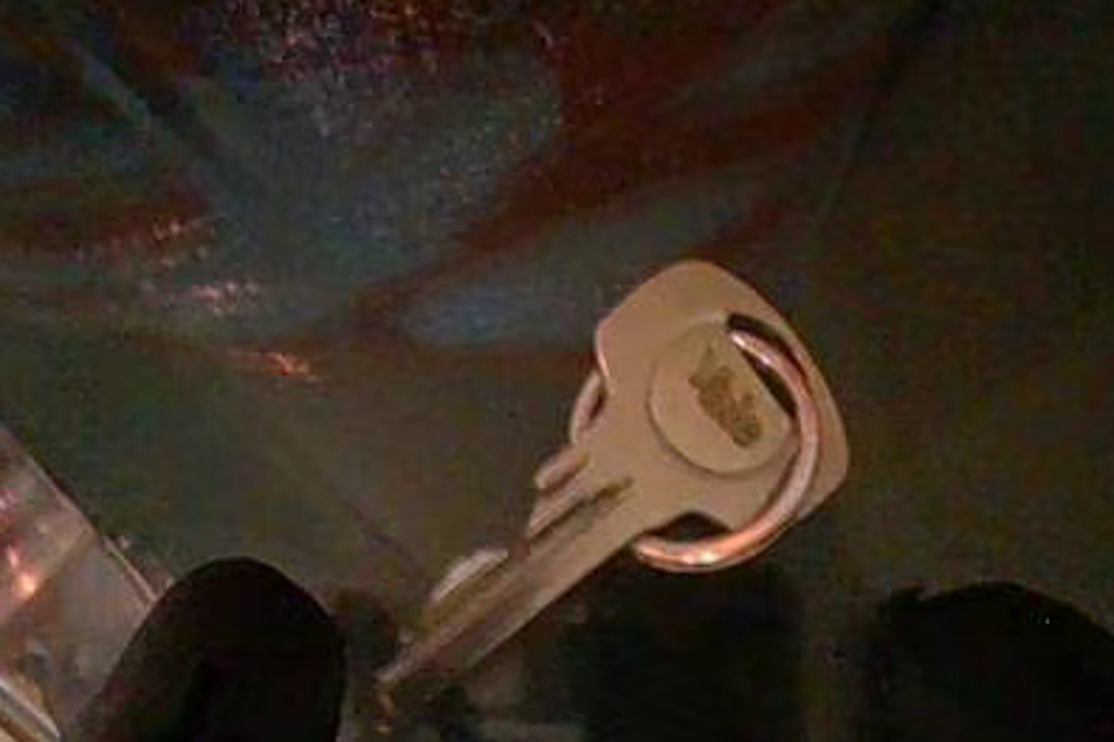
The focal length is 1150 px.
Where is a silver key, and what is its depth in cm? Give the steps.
Pixel: (683, 435)
Opposite edges: (375, 681), (796, 339)
Size in pixels = √((796 − 375)² + (681 − 339)²) = 542 px
True size ≈ 5.2 cm
Depth = focal length × true size / size in pixels = 1150 × 5.2 / 542 = 11.0 cm
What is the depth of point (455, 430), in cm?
12.1
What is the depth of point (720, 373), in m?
0.10
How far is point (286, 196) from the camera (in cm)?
12.6
